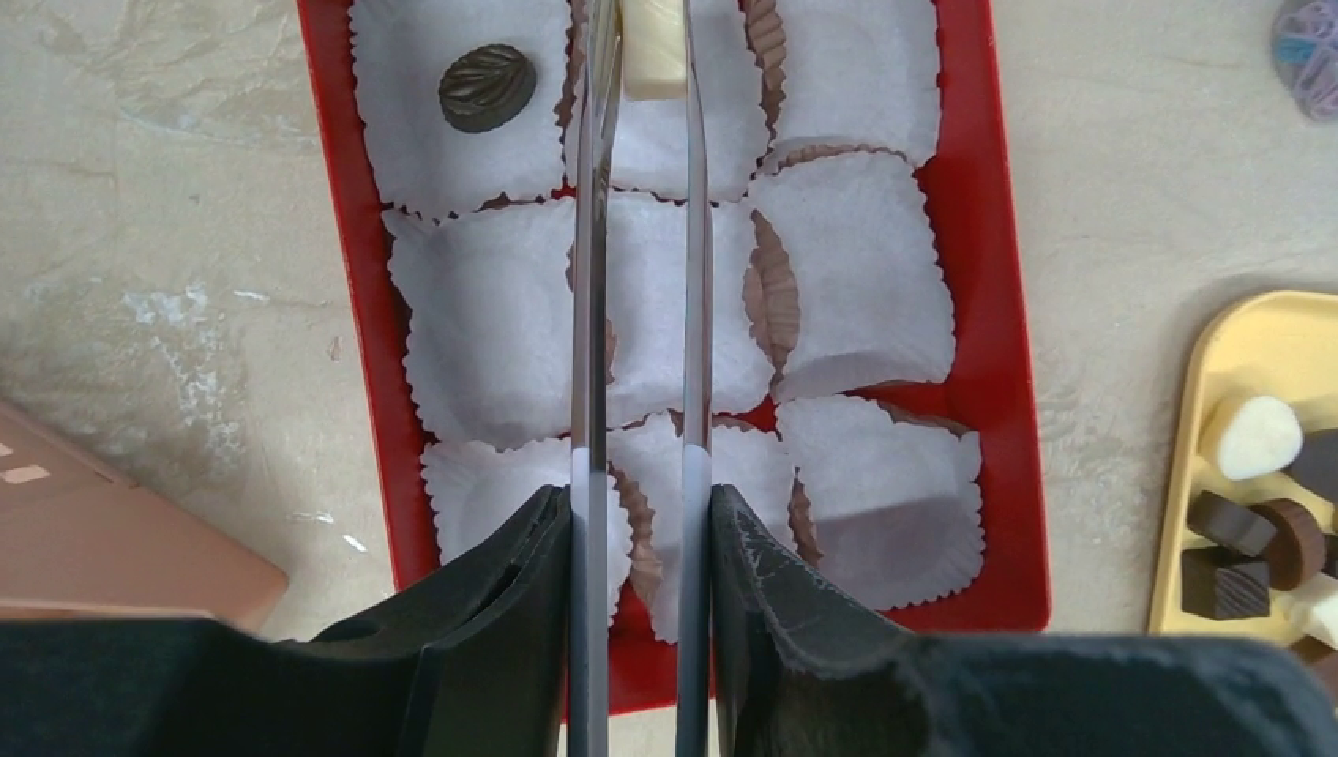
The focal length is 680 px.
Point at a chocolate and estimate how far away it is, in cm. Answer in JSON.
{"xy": [485, 90], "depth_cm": 23.0}
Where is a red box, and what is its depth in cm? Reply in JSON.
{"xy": [982, 398], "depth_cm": 23.5}
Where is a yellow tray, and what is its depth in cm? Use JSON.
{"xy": [1266, 350], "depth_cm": 27.2}
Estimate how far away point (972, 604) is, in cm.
24.1
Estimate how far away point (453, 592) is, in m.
0.086
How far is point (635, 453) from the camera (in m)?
0.240
